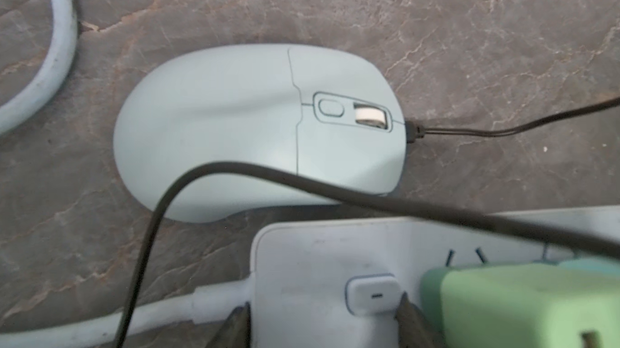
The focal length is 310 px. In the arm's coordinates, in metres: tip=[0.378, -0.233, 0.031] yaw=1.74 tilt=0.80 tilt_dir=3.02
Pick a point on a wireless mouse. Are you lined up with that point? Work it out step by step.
Wireless mouse: at (290, 108)
Spot straight below the gripper: (323, 317)
Offset right in the picture ≈ -0.014 m
Offset up in the picture ≈ 0.059 m
Picture right, in the arm's axes = (cos(yaw), sin(yaw)) = (cos(1.74), sin(1.74)) = (-0.168, 0.986)
Picture up, in the arm's axes = (-sin(yaw), cos(yaw)) = (-0.986, -0.168)
Move = offset right × picture right + offset up × picture up = -0.014 × (-0.168, 0.986) + 0.059 × (-0.986, -0.168) = (-0.056, -0.024) m
Goal = tip + move = (0.378, -0.233) + (-0.056, -0.024) = (0.322, -0.257) m
Length of the move = √((-0.056)² + (-0.024)²) = 0.061 m
Lined up (within 0.02 m)? 0.061 ≥ 0.02, so no
